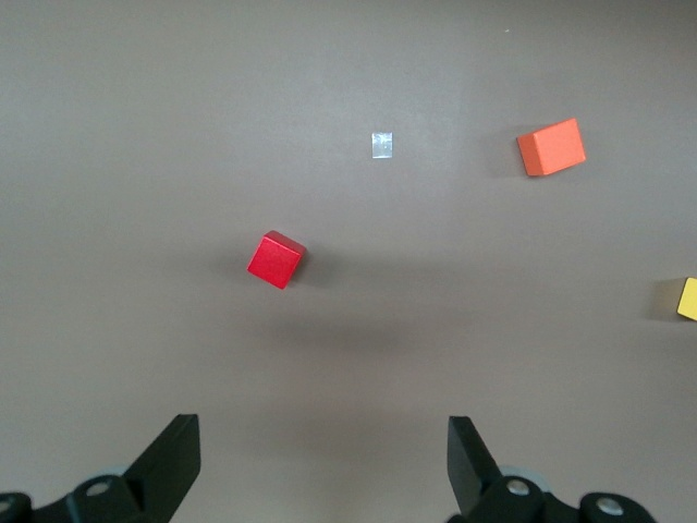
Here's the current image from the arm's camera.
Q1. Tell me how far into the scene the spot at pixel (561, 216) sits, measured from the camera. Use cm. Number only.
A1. 52.7

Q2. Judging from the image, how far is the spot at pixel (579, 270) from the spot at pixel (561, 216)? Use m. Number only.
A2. 0.076

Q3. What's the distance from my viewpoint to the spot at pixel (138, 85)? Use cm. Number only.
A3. 49.5

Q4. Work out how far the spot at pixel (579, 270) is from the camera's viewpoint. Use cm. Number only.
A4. 54.0

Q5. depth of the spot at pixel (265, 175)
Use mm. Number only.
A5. 517

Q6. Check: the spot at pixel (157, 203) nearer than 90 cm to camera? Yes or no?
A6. yes

